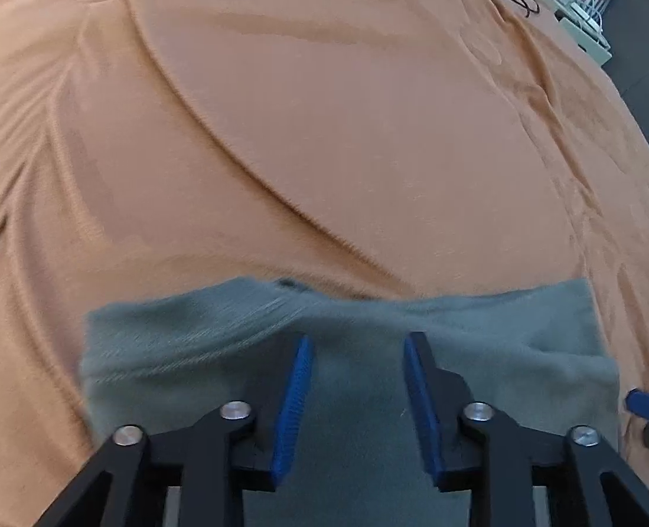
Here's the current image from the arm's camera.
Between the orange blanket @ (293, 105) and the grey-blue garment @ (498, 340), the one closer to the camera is the grey-blue garment.
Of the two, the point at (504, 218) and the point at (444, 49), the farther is the point at (444, 49).
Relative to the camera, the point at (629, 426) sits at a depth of eight inches.
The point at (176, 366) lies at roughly four inches from the camera.
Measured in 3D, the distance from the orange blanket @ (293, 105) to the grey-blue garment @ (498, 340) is seven inches.
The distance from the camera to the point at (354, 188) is eight inches.
